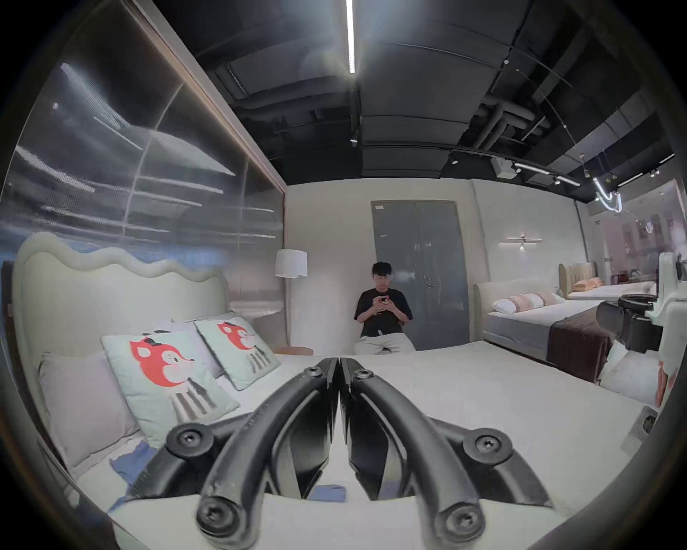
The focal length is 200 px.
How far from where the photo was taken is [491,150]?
2882mm

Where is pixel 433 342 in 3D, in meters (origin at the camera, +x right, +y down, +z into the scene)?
(1.355, 1.033, 2.803)

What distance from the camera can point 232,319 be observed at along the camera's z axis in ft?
3.533

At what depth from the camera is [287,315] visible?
2.868m

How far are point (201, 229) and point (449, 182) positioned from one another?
3605 millimetres

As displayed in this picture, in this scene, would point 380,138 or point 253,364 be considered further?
point 380,138

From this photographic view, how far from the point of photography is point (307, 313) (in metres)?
2.912

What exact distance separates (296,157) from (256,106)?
4.296 ft

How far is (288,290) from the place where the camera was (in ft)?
9.844

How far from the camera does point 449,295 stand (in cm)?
284.5

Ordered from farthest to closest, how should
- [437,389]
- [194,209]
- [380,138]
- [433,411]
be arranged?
1. [380,138]
2. [194,209]
3. [437,389]
4. [433,411]

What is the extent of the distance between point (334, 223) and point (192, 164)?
2203 millimetres

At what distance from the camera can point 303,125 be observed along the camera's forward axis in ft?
9.311

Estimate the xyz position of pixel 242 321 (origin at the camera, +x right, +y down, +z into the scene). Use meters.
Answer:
(-0.633, 0.288, 1.144)

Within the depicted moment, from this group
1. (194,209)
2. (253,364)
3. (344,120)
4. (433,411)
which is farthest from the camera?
(344,120)

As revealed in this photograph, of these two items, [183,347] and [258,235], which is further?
[258,235]

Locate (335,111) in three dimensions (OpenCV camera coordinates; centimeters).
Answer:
(-13.8, -273.5, 269.5)

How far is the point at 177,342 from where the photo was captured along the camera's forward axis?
23.06 inches

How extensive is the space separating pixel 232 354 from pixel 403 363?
94.1 centimetres

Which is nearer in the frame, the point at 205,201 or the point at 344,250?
the point at 205,201

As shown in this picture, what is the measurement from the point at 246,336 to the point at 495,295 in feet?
10.511

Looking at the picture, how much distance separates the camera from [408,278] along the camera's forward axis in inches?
114.88

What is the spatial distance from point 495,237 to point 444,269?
1181mm
